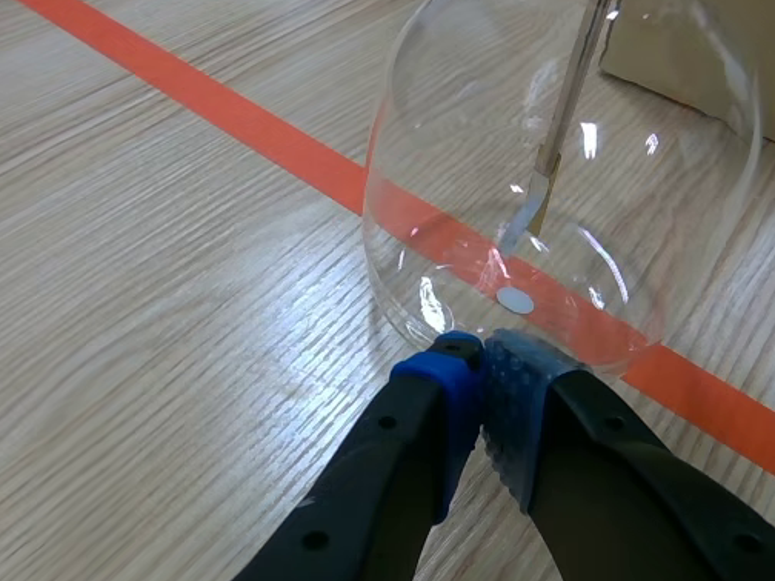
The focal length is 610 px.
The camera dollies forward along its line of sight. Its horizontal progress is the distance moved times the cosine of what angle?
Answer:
51°
